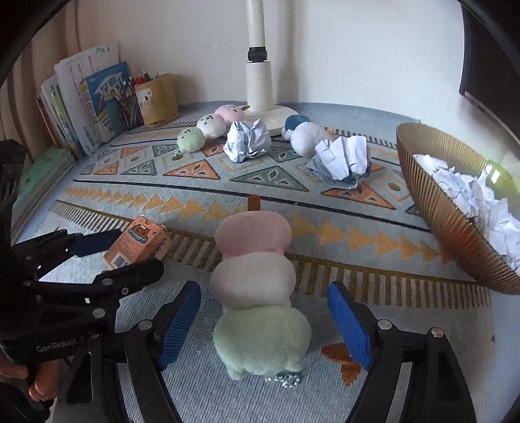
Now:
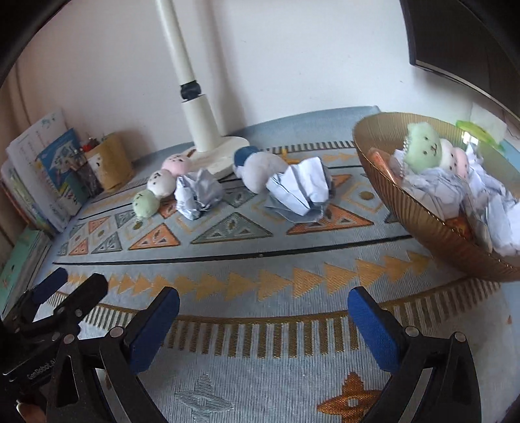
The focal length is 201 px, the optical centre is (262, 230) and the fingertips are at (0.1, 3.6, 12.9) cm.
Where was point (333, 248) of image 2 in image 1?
[359, 216]
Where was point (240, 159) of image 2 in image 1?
[291, 124]
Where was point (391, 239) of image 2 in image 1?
[408, 226]
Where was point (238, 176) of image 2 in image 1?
[285, 138]
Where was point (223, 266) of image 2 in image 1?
[259, 204]
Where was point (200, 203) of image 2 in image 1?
[249, 148]
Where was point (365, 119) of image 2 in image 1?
[408, 124]
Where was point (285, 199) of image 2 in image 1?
[329, 162]
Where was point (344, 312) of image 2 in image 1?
[360, 267]
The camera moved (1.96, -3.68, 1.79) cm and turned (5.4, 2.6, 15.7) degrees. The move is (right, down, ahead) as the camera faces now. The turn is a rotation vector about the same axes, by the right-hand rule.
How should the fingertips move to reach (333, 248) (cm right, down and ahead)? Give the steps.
Match in image 1: (359, 216)
Lens distortion: too large to triangulate
Depth: about 16.6 cm
Right of the camera: about 6.2 cm
Down from the camera: about 1.6 cm
From the fingertips = (right, down, depth) - fingertips = (6.2, 1.6, 16.6) - (0.1, 3.6, 12.9) = (6.1, -2.0, 3.7) cm
Between the fingers? no
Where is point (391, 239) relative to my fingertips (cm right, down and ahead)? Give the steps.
Match in image 1: (408, 226)
Lens distortion: too large to triangulate
Depth: about 15.7 cm
Right of the camera: about 11.9 cm
Down from the camera: about 0.9 cm
From the fingertips = (right, down, depth) - fingertips = (11.9, 0.9, 15.7) - (0.1, 3.6, 12.9) = (11.8, -2.7, 2.8) cm
Between the fingers? no
